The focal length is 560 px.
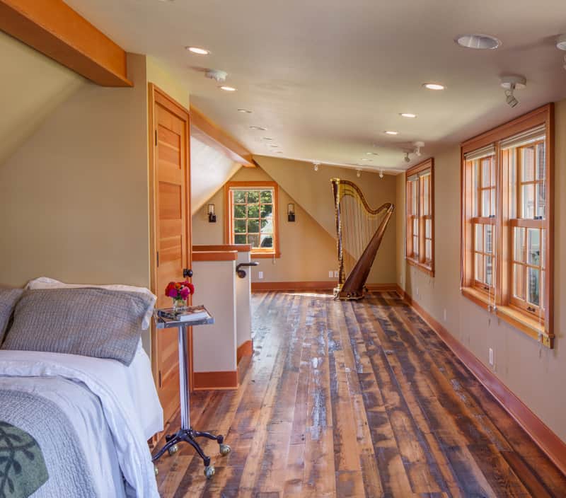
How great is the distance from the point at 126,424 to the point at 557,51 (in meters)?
2.40

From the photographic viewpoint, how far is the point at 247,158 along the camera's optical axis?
30.0 feet

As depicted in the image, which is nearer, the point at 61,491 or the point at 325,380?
the point at 61,491

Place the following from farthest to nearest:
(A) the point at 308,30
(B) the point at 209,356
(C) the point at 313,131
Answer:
(C) the point at 313,131 > (B) the point at 209,356 > (A) the point at 308,30

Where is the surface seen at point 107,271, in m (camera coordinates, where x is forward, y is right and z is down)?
(3.41, -1.07, 0.14)

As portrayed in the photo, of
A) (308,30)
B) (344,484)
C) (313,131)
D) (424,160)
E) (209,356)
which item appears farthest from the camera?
(424,160)

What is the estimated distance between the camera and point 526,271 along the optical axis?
4031mm

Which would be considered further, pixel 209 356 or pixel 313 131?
pixel 313 131

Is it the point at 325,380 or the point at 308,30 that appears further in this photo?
the point at 325,380

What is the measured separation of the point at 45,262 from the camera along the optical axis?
11.2ft

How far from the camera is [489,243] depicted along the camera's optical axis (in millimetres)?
4852

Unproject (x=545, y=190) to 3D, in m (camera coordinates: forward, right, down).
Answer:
(3.40, 1.60, -0.36)

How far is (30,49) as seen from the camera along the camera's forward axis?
2.67 meters

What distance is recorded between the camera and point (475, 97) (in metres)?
3.26

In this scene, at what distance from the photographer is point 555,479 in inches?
115

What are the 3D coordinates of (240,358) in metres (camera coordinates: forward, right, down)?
(5.45, -0.41, 1.07)

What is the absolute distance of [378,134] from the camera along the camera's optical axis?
16.7 feet

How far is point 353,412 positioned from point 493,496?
1.34 metres

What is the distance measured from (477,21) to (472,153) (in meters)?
3.16

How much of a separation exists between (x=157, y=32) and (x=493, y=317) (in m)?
3.26

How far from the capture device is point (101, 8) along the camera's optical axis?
2.52 meters

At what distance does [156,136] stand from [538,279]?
2707mm

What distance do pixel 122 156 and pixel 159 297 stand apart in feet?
3.00
